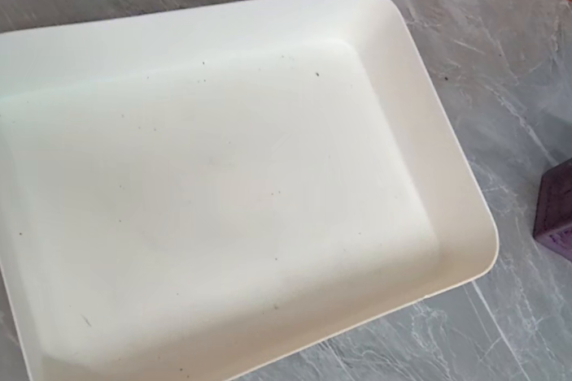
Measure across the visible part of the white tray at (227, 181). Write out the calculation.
Real span ≈ 19.3 cm
Edge pixels: (141, 16), (284, 355)
Apparent span = √((284 - 141)² + (355 - 16)²) = 368 px
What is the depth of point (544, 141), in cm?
41.8
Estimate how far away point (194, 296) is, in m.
0.303
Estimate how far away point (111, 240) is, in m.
0.299
